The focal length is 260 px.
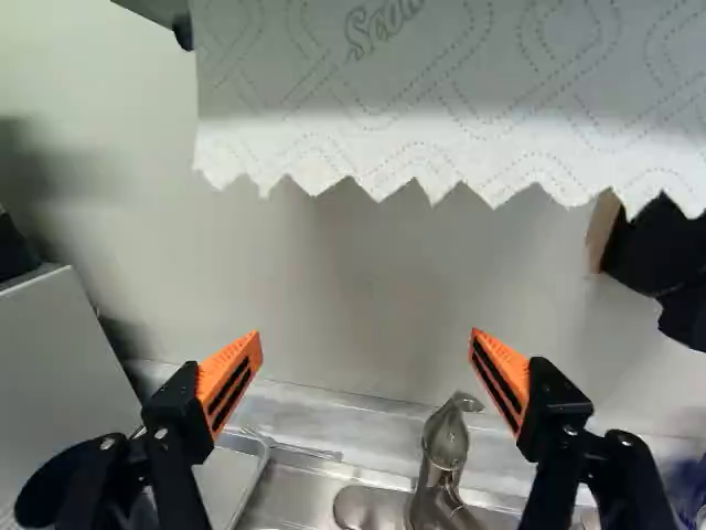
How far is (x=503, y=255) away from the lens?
0.293 m

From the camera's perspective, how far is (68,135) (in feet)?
1.089

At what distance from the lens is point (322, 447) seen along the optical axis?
0.441 meters

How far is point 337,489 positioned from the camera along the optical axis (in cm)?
38.6

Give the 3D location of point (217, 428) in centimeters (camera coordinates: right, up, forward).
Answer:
(-7.2, -7.6, 13.1)

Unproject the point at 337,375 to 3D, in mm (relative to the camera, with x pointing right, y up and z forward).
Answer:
(-40, -158, 417)

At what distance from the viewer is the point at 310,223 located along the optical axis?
1.049 ft

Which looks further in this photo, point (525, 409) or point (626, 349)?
point (626, 349)

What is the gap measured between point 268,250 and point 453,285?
0.239 metres

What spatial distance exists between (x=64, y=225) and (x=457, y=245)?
1.891 ft

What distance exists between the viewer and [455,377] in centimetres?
37.5

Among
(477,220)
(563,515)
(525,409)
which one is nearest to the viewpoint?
(563,515)

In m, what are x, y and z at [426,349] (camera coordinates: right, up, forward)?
(0.089, -0.101, 0.365)

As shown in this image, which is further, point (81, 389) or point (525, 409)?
point (81, 389)

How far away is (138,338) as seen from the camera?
47.2 cm

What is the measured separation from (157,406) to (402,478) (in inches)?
16.31

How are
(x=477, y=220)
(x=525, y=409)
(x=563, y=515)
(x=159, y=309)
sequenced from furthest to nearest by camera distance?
(x=159, y=309) → (x=477, y=220) → (x=525, y=409) → (x=563, y=515)

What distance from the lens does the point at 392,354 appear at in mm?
380

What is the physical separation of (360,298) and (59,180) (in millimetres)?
462

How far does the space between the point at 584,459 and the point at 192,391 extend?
0.515ft

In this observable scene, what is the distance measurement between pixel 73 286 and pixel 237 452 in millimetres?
337

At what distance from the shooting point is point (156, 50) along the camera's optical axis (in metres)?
0.272

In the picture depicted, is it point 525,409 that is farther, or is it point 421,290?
point 421,290
